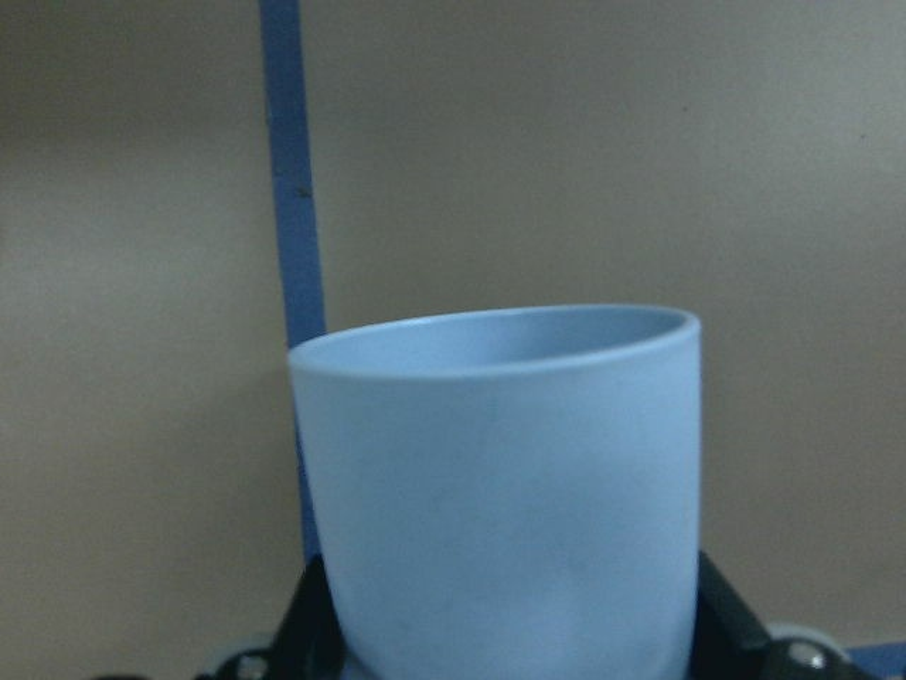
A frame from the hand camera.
Operator: how to center the jaws on the cup? left or right, up or down, how much
Robot: left by 0.4 cm and up by 4.6 cm
Operator: Depth estimate for the cup, please.
Robot: 10.2 cm
